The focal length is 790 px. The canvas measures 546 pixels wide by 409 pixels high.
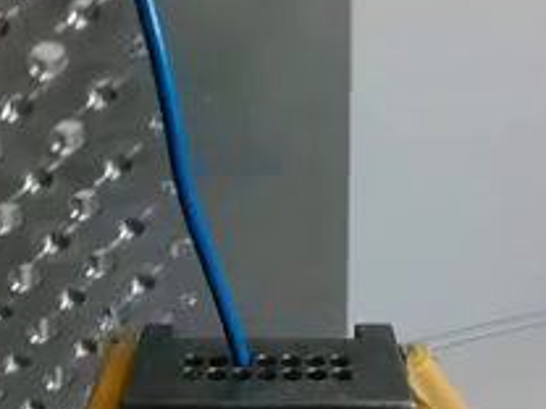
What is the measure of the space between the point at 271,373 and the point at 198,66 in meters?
0.098

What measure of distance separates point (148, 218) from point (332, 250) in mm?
56

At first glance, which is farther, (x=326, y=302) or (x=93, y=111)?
(x=326, y=302)

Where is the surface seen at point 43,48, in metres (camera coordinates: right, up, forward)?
(-0.051, 0.035, 0.179)

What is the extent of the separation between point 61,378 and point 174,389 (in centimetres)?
14.0

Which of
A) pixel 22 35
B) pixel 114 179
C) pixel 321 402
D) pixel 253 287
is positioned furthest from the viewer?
pixel 253 287

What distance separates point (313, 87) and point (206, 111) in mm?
28

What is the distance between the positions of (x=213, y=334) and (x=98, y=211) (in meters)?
0.058

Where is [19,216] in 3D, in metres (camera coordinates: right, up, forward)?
(-0.065, -0.003, 0.200)

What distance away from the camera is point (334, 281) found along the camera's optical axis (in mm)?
240

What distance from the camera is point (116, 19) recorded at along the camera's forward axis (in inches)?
7.06

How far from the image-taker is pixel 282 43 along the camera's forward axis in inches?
7.59

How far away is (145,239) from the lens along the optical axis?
0.703ft

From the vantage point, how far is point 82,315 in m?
0.223

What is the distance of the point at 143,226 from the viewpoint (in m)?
0.211

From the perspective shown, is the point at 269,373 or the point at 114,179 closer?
the point at 269,373

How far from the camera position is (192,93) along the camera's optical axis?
19.4 cm

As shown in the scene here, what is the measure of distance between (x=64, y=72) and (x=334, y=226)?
0.289ft

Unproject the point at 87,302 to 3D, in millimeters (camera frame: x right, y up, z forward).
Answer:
(-52, -28, 221)

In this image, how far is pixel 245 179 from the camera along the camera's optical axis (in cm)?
21.2

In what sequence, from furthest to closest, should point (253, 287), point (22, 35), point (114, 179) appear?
point (253, 287), point (114, 179), point (22, 35)

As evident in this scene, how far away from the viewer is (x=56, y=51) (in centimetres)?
18.0

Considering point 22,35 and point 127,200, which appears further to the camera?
point 127,200
